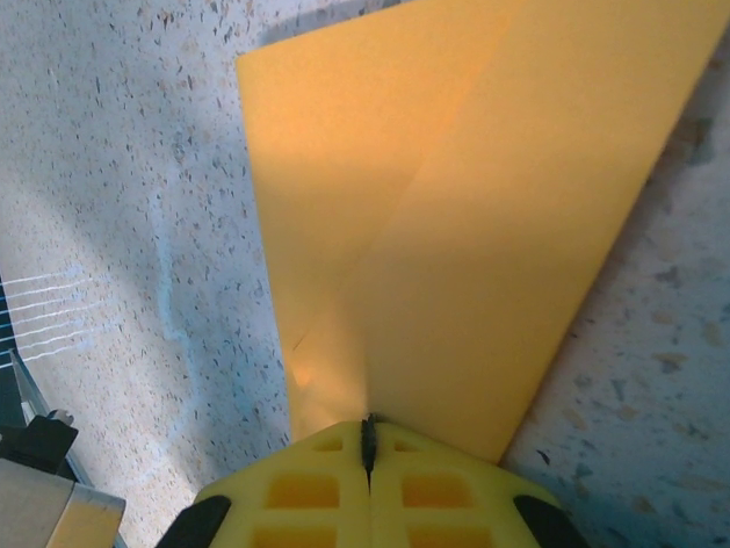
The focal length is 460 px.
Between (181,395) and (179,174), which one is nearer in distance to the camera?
(179,174)

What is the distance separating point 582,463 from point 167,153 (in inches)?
5.17

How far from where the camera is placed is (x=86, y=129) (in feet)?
0.605

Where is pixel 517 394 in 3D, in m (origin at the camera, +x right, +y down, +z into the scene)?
(0.023, 0.018, 0.068)

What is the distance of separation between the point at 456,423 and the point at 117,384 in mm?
218

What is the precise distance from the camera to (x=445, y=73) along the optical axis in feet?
0.209

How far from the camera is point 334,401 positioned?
0.326 ft

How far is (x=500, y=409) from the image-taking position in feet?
0.231

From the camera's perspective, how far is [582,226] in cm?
5.6

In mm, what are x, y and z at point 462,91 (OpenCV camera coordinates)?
(13, -25, 62)

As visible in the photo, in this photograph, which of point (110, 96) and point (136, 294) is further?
point (136, 294)

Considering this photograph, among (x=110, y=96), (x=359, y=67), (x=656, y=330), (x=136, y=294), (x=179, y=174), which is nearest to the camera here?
(x=656, y=330)

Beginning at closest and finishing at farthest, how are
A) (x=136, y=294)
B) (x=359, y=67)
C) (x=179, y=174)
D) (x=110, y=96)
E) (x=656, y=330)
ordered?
(x=656, y=330)
(x=359, y=67)
(x=179, y=174)
(x=110, y=96)
(x=136, y=294)

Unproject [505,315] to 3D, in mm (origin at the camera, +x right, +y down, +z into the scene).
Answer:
(20, 6, 66)

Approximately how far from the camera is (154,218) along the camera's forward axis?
0.153 m

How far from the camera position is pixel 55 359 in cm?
35.6

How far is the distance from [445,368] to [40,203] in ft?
0.975

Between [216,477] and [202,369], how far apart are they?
0.044 m

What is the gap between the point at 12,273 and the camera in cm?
42.3

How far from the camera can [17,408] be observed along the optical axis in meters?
0.609

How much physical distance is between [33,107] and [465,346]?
0.890ft

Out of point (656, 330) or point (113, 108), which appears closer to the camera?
point (656, 330)

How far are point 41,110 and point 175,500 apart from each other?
7.98 inches
